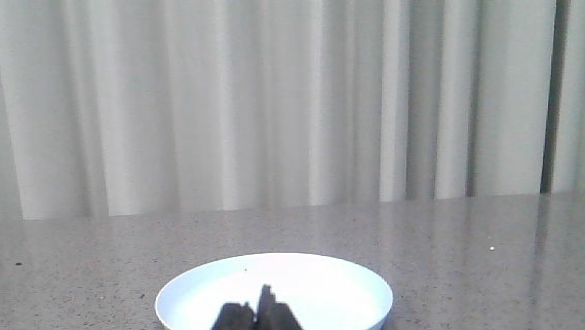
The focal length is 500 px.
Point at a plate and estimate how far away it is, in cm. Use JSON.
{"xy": [337, 298], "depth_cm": 42.6}
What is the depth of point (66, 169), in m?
0.748
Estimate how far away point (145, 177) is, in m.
0.745
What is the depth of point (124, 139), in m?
0.720
